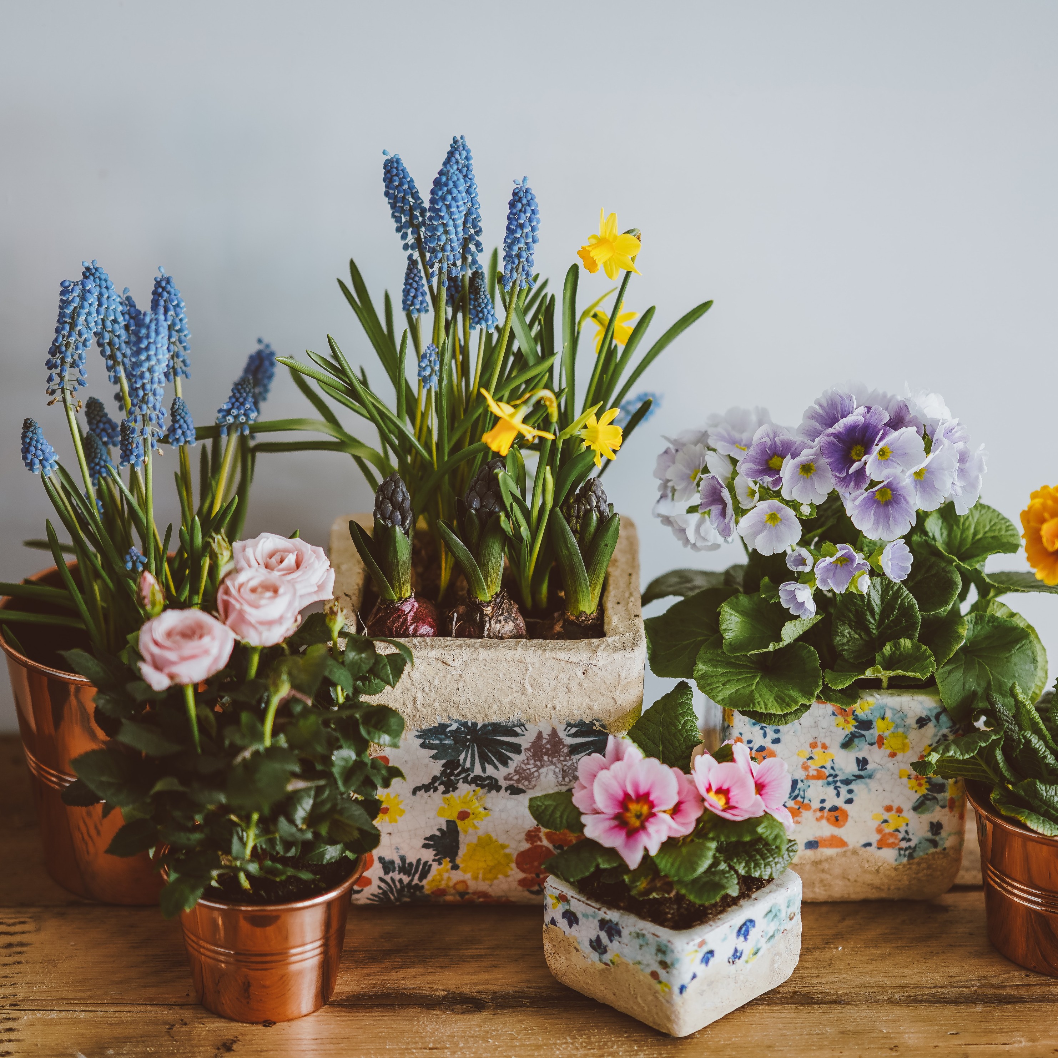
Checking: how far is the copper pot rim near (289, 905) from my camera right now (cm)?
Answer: The camera is 71.9 centimetres from the copper pot rim near (289, 905).
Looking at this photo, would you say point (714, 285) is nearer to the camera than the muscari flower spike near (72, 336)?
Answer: no
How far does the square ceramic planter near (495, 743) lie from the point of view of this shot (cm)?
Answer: About 79.2 centimetres.
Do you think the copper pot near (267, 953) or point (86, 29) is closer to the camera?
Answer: It looks like the copper pot near (267, 953) is nearer.
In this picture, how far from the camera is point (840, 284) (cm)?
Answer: It's roughly 93.9 centimetres from the lens.
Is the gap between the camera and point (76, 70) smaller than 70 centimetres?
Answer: no
